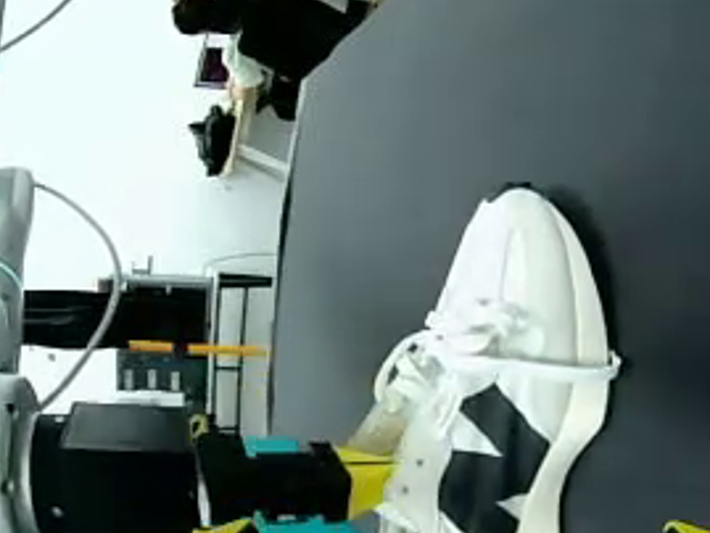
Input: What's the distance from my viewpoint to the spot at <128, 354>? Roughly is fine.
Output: 2.8 m
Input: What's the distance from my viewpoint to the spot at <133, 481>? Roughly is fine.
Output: 0.2 m
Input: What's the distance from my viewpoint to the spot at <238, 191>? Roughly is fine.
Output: 3.3 m
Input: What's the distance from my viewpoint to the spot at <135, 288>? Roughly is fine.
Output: 2.8 m
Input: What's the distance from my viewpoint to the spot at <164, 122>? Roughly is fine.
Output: 3.1 m
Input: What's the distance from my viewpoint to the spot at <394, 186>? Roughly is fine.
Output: 0.6 m
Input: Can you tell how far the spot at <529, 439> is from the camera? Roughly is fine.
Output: 0.3 m
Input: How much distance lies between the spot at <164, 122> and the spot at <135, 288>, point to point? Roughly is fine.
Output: 1.0 m
